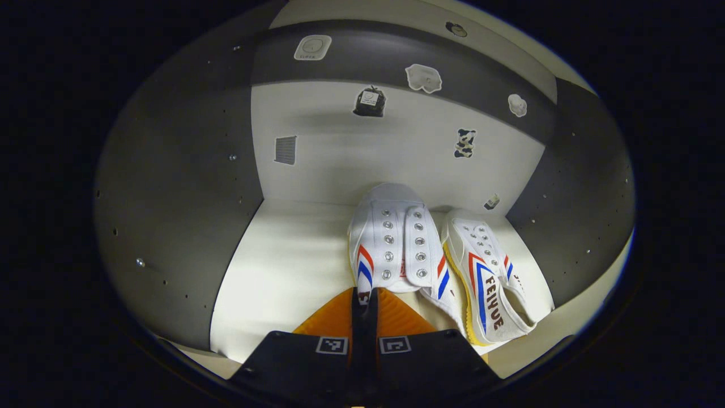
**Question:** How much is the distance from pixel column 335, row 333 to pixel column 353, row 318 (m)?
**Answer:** The distance from pixel column 335, row 333 to pixel column 353, row 318 is 0.018 meters.

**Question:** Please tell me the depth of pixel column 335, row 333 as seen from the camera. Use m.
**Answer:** Relative to the camera, pixel column 335, row 333 sits at a depth of 0.070 meters.

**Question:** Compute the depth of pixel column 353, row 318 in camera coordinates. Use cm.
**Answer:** The distance from the camera to pixel column 353, row 318 is 8.6 centimeters.

